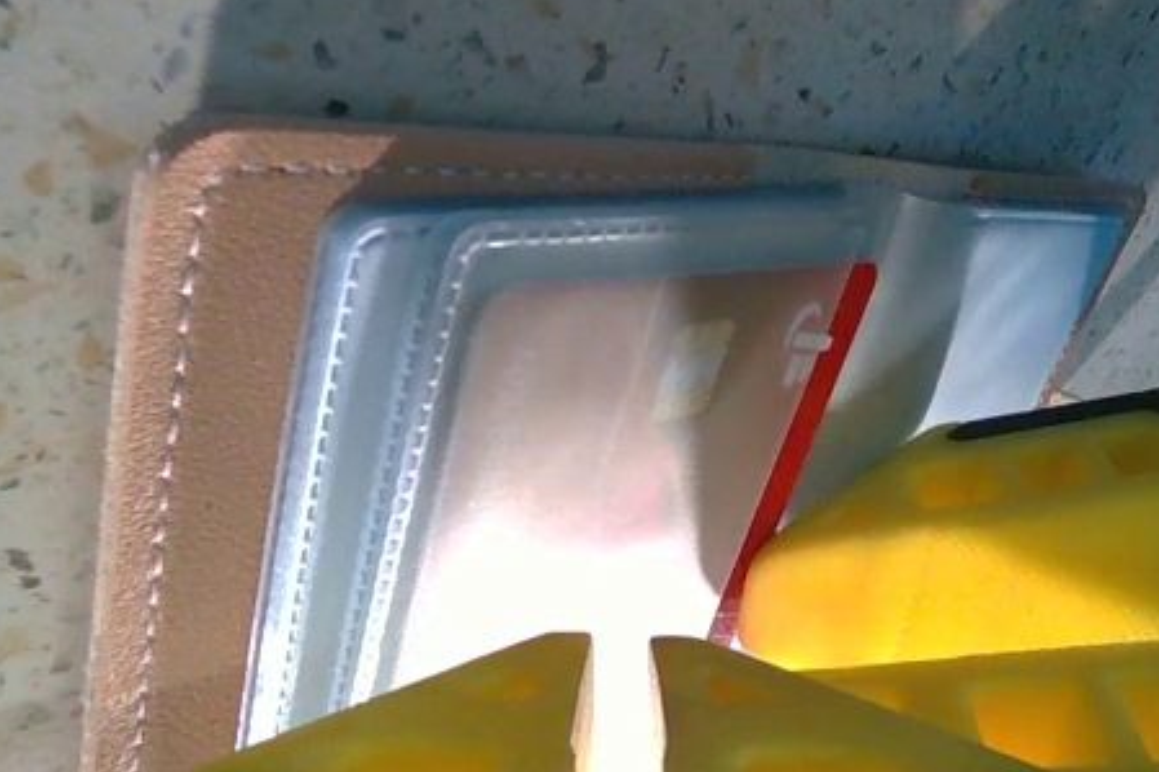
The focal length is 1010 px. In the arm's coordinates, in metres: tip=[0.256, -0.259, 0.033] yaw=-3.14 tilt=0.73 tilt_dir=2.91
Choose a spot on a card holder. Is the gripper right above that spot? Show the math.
Card holder: pixel (166, 476)
Where the gripper would land: (533, 599)
Offset right in the picture ≈ -0.028 m
Offset up in the picture ≈ 0.030 m
Picture right, in the arm's axes = (cos(yaw), sin(yaw)) = (cos(-3.14), sin(-3.14)) = (-1.000, -0.002)
Picture up, in the arm's axes = (-sin(yaw), cos(yaw)) = (0.002, -1.000)
Move = offset right * picture right + offset up * picture up = -0.028 * (-1.000, -0.002) + 0.030 * (0.002, -1.000) = (0.028, -0.030) m
Goal = tip + move = (0.256, -0.259) + (0.028, -0.030) = (0.284, -0.289) m
Distance to move = sqrt(0.028^2 + (-0.030)^2) = 0.041 m
Lined up (within 0.02 m)? 0.041 >= 0.02, so no
